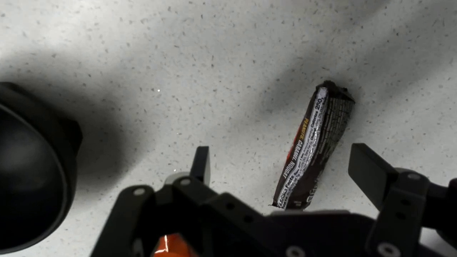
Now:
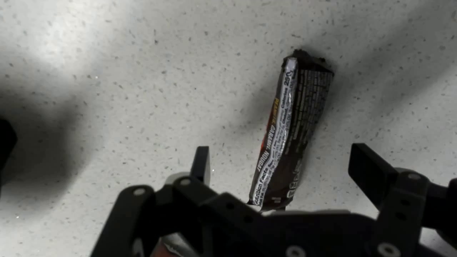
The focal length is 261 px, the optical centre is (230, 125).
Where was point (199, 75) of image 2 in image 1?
[244, 94]
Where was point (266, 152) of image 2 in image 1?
[292, 163]
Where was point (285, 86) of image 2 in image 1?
[315, 110]
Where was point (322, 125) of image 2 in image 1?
[339, 142]
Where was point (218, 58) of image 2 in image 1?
[261, 82]
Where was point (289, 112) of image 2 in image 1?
[317, 131]
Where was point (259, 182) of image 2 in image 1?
[285, 187]
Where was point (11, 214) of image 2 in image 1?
hidden
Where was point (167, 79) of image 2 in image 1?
[217, 96]
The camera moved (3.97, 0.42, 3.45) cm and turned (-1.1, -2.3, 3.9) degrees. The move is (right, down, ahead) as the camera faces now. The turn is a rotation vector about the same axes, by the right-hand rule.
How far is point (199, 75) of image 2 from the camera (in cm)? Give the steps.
Match in image 1: (244, 94)
Lens distortion: small
Without the rotation = (244, 94) rotated by (1.1, 2.3, -3.9) degrees = (252, 88)
Shift in x = 252 - 199 = 53 px
Pixels from centre = 252 - 230 = 22 px
Depth = (focal length * move right - pixels from centre * move ahead) / shift = (261 * 3.97 - 22 * 3.45) / 53 = (1036.17 - 75.9) / 53 = 960.27 / 53 = 18.1 cm
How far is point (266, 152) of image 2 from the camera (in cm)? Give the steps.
Match in image 1: (292, 163)
Lens distortion: small
Without the rotation = (292, 163) rotated by (1.1, 2.3, -3.9) degrees = (305, 154)
Shift in x = 305 - 266 = 39 px
Pixels from centre = 305 - 230 = 75 px
Depth = (focal length * move right - pixels from centre * move ahead) / shift = (261 * 3.97 - 75 * 3.45) / 39 = (1036.17 - 258.75) / 39 = 777.42 / 39 = 19.9 cm
